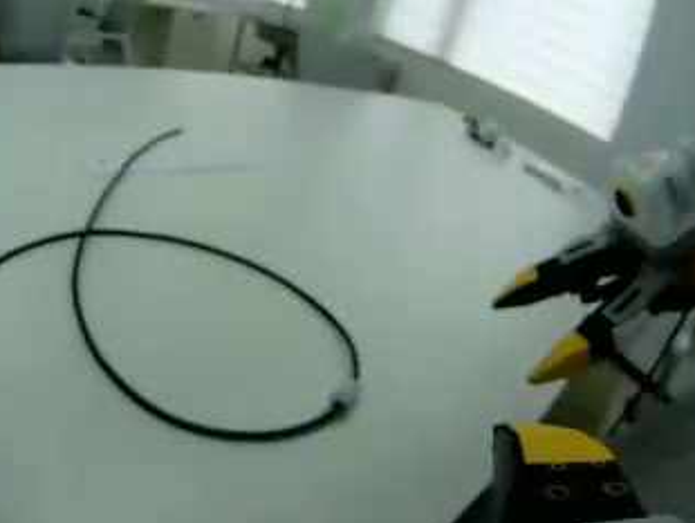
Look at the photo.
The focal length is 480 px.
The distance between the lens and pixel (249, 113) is 101.4 centimeters.
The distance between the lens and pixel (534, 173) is 156.1 centimeters.
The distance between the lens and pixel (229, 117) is 94.4 centimeters.
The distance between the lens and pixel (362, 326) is 49.7 centimeters.
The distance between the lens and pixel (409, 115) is 165.7 centimeters.
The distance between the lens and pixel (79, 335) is 33.7 centimeters.
